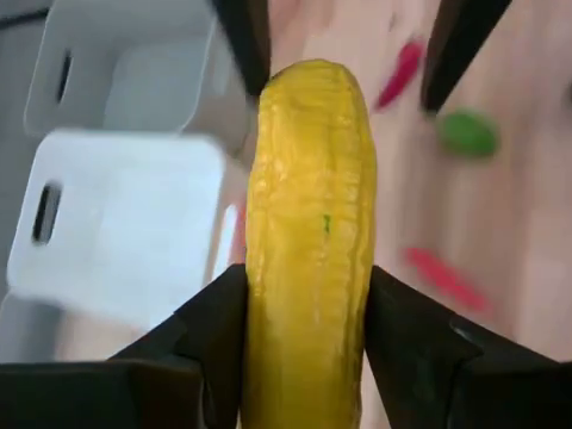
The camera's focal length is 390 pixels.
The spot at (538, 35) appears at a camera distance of 26.7 centimetres.
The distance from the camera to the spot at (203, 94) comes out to 27.1 centimetres.
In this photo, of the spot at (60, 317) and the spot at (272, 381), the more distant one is the spot at (60, 317).
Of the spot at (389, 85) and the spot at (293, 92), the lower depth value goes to the spot at (293, 92).
